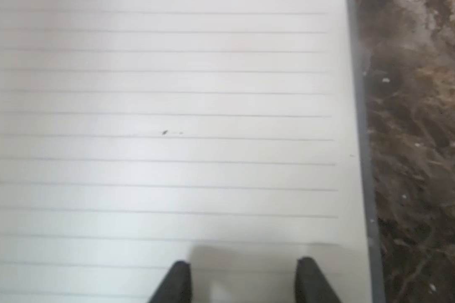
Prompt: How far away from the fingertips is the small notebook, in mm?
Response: 61

